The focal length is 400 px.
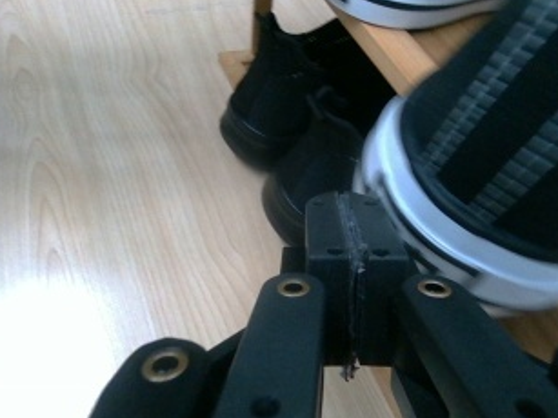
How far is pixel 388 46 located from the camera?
0.585ft

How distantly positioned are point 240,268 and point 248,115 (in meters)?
0.123

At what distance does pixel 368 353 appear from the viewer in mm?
82

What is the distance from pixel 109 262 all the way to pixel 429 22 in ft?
0.881

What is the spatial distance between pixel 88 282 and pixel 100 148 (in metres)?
0.129

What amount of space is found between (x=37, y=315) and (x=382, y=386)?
0.809ft

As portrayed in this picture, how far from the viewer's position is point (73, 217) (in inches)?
12.78

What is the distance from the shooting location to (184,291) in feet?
0.988

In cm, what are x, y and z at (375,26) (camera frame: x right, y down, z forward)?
(4.6, -8.6, 18.4)

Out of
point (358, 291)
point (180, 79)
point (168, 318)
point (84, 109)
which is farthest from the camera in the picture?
point (180, 79)

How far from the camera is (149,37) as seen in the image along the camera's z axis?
0.457 metres

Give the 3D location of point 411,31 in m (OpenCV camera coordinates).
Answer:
(0.065, -0.086, 0.188)

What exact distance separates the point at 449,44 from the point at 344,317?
0.163 metres

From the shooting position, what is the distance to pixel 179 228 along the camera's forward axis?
1.080ft

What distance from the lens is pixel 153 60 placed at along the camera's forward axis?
436mm

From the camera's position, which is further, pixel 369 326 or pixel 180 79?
pixel 180 79

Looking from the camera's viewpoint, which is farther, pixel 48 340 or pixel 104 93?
pixel 104 93

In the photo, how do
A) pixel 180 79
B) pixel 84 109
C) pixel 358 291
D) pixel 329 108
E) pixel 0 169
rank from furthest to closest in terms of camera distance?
pixel 180 79 > pixel 84 109 > pixel 0 169 > pixel 329 108 > pixel 358 291

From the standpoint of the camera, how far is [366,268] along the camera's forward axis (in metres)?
0.079

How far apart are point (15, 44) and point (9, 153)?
15.0 centimetres

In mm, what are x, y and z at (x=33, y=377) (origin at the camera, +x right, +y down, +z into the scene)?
(-157, 108, 260)

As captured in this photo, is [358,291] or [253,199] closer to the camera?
[358,291]

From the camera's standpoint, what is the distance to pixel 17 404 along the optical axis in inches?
9.92
